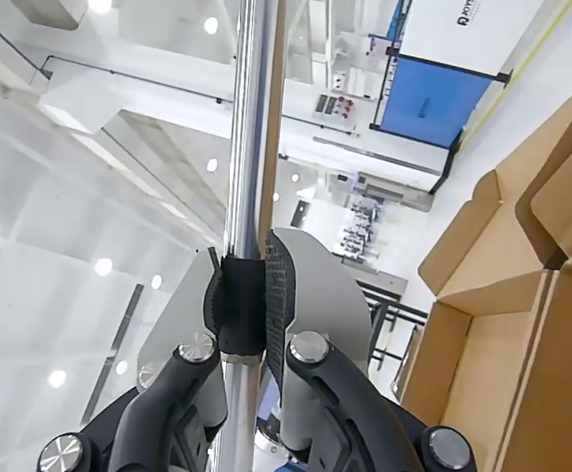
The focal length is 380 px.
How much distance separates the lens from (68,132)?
317.9 centimetres

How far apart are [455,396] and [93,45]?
131.97 inches

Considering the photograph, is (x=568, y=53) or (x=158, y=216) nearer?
(x=568, y=53)

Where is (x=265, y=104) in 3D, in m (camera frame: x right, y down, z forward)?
(-0.008, -0.042, 0.122)

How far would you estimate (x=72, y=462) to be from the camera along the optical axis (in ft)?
0.220

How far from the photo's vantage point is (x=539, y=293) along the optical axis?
318 millimetres

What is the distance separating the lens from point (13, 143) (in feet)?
9.354

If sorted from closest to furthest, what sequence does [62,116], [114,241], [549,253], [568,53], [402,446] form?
[402,446], [549,253], [568,53], [62,116], [114,241]

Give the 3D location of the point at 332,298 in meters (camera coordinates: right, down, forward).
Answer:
(0.011, 0.017, 0.099)

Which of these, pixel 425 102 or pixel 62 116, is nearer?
pixel 62 116

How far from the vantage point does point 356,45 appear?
5.182m

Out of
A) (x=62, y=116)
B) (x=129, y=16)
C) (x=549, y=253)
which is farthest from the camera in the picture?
(x=129, y=16)

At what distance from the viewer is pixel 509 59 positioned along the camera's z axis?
3612 mm

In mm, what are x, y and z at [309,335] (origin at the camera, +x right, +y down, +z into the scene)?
(4, 23, 87)

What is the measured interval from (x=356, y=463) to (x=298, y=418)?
2.2 centimetres

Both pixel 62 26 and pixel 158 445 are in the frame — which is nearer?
pixel 158 445

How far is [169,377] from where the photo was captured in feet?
0.262

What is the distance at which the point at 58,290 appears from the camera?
3.479 m

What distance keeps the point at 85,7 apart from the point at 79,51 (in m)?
0.358

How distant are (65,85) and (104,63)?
383 millimetres

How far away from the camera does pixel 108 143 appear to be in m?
3.297

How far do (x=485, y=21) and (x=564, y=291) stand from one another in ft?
12.514

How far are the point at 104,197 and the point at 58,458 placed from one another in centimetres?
415.6
